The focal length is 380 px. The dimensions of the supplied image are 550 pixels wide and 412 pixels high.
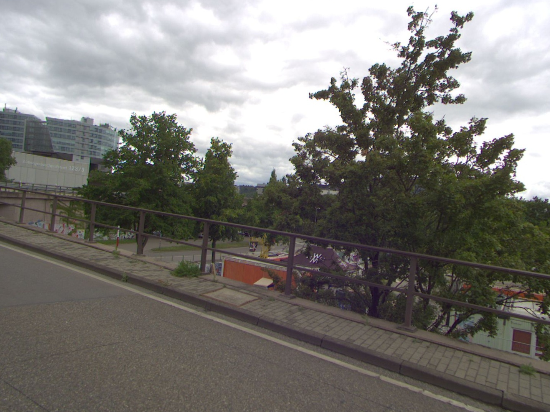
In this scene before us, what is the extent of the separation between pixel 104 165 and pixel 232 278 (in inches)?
645

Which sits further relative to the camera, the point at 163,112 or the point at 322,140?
the point at 163,112

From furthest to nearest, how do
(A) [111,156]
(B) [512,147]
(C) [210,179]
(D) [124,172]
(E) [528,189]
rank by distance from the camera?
(C) [210,179], (A) [111,156], (D) [124,172], (B) [512,147], (E) [528,189]

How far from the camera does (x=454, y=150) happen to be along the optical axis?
272 inches

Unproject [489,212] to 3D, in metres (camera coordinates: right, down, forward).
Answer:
(3.07, 0.09, 5.18)

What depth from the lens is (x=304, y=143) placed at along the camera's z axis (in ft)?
31.0

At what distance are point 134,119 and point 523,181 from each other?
31482 millimetres

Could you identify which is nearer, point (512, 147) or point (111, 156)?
point (512, 147)

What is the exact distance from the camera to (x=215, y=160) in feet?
126

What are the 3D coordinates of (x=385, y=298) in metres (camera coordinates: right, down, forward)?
(2.71, 2.19, 9.04)

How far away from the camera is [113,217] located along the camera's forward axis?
97.5ft

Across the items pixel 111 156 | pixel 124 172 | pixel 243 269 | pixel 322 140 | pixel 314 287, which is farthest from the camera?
pixel 111 156

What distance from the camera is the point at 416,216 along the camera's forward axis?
570cm

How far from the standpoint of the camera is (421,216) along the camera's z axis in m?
6.02

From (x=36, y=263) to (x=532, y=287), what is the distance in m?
9.36

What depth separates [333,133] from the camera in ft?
27.8

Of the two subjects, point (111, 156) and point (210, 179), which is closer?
point (111, 156)

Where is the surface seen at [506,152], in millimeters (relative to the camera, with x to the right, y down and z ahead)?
(3783, -846, 5917)

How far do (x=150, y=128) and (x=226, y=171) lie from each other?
9038 millimetres

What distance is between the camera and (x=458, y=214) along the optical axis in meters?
5.40

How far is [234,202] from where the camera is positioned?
39431mm

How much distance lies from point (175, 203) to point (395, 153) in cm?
2637

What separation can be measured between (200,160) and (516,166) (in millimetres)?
30847
